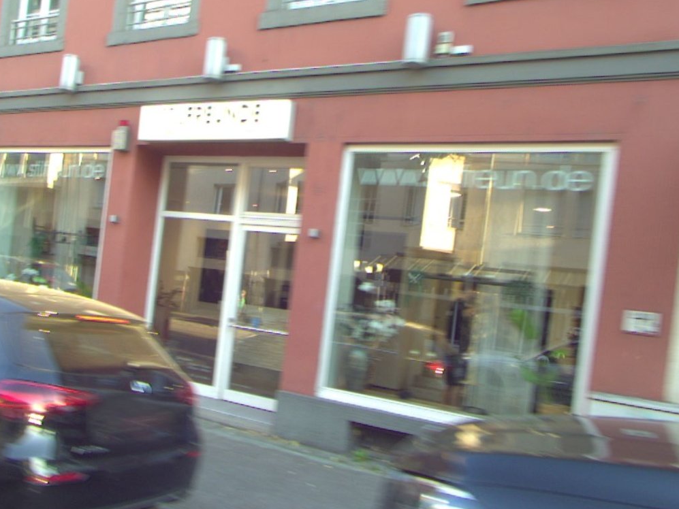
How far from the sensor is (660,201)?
5.82 meters

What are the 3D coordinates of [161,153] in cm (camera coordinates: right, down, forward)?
(-226, -123, 835)

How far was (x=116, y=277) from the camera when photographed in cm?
811

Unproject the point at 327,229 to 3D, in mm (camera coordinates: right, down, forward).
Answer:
(-148, -239, 6990)

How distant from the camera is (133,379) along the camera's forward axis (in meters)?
3.47

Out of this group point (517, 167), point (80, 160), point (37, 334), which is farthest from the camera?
point (80, 160)

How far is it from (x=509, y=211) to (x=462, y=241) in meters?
4.52

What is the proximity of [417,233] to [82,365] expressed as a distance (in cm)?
870

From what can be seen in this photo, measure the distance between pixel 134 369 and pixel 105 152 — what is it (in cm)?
561

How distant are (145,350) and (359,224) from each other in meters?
3.93

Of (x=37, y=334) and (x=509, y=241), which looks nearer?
(x=37, y=334)

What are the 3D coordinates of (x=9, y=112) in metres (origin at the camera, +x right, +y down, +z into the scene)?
(-4.71, -1.96, 9.20)

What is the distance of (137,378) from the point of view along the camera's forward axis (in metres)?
3.54

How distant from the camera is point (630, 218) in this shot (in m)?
5.90

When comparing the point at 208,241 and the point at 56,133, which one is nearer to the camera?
the point at 56,133

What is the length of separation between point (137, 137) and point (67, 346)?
533 cm

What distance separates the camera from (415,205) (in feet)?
32.8

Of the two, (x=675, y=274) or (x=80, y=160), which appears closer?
(x=675, y=274)

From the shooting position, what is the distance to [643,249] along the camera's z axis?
5841 mm

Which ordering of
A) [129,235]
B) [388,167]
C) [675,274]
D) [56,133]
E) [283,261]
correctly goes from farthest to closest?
[283,261] > [56,133] > [129,235] > [388,167] > [675,274]

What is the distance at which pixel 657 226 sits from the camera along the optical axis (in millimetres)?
5815

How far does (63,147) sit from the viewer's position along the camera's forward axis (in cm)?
869

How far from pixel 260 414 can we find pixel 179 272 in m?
6.47
